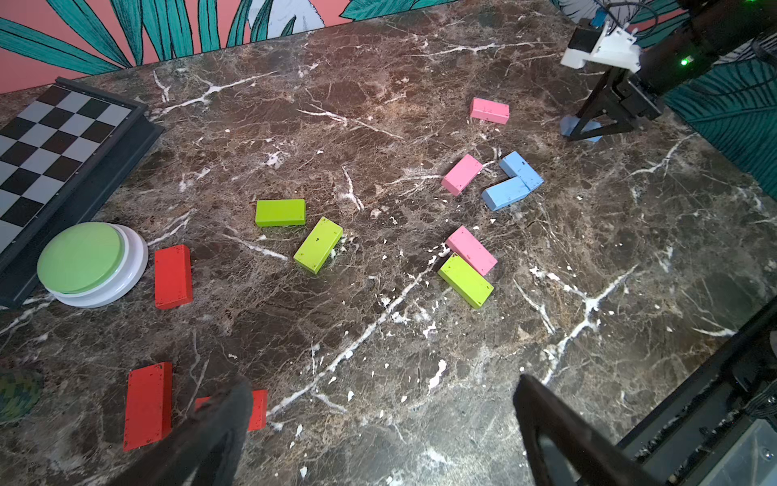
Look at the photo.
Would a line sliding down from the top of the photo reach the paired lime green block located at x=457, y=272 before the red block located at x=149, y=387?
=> yes
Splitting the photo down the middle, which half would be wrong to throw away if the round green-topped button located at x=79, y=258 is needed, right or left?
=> left
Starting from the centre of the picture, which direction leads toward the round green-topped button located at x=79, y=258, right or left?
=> left
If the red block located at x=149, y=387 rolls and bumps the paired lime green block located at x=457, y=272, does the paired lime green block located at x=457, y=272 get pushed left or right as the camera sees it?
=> right
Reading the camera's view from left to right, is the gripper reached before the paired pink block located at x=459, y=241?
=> yes
